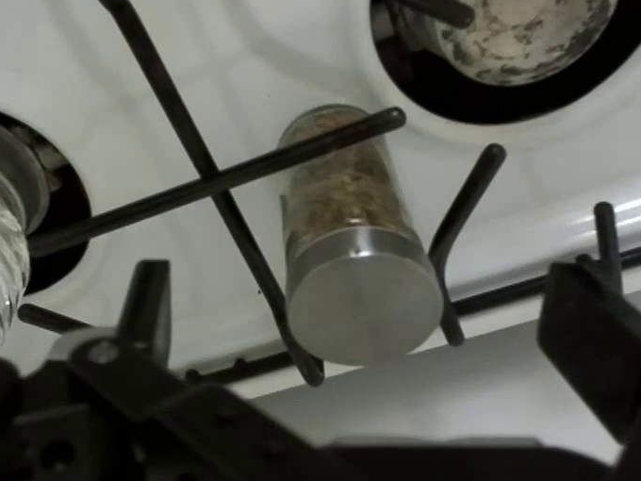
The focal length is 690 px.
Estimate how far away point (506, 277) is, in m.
0.294
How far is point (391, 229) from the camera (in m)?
0.197
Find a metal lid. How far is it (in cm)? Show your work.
Position in the image: (366, 298)
Endpoints: (287, 314), (436, 277)
Size in the image = √((436 - 287)² + (314 - 277)²) = 154 px
Physical size ≈ 4.2 cm
Distance = focal length × physical size / size in the image = 690 × 4.2 / 154 = 18.8 cm
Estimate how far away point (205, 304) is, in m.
0.317
